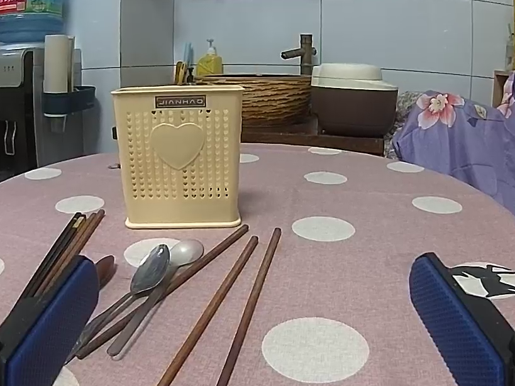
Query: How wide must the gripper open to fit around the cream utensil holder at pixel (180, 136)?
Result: Roughly 0.131m.
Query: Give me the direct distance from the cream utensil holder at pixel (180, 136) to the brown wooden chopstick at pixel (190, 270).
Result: Just about 0.143m.
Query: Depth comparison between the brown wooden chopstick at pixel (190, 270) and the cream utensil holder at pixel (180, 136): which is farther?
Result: The cream utensil holder lies farther out.
